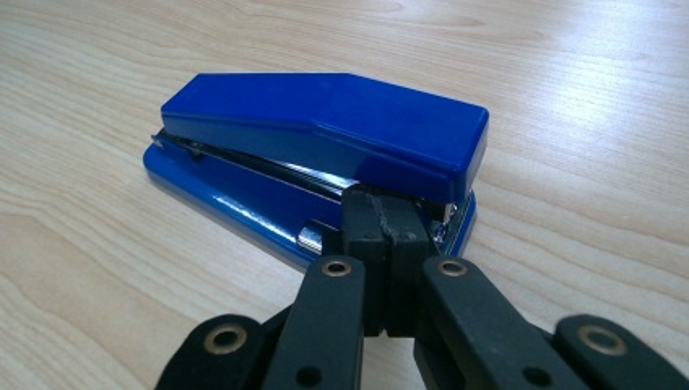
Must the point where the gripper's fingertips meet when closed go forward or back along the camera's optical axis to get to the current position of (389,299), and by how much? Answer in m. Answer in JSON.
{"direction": "back", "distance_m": 0.034}

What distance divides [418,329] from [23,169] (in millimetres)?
194

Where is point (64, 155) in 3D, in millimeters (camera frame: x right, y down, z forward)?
(-135, -19, 169)

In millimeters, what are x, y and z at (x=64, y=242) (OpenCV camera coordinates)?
(-112, 19, 141)

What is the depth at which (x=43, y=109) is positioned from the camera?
190 millimetres

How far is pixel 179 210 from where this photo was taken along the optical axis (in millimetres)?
146

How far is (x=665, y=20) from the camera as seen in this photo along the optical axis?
195 mm

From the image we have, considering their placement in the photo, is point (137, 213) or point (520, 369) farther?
point (137, 213)

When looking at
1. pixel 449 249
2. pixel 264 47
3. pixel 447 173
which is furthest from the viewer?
pixel 264 47

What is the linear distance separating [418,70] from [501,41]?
0.05m

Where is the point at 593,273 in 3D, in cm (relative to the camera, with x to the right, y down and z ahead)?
(8.4, 2.7, 11.8)

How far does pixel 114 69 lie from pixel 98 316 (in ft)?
0.50

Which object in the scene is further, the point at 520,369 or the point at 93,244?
the point at 93,244

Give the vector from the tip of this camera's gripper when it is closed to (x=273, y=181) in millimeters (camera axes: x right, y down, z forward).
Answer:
(-32, -11, 6)

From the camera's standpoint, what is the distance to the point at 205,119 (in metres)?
0.10

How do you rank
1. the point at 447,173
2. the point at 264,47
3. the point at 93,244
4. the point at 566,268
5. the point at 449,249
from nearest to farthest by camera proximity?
the point at 447,173 → the point at 449,249 → the point at 566,268 → the point at 93,244 → the point at 264,47

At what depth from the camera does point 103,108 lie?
7.36 inches

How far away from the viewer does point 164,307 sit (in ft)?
0.40

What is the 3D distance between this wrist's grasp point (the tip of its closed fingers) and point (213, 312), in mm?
64

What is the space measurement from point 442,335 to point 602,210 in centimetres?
10.7

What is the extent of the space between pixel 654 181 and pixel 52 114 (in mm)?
283

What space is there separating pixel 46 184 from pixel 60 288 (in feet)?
0.19

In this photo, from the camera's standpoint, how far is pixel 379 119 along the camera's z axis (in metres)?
0.08

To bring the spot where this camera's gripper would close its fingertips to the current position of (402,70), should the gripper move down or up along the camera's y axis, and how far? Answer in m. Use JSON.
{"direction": "up", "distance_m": 0.072}

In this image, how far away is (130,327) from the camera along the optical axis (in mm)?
119

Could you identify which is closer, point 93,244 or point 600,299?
point 600,299

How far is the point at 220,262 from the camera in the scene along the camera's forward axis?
0.13 meters
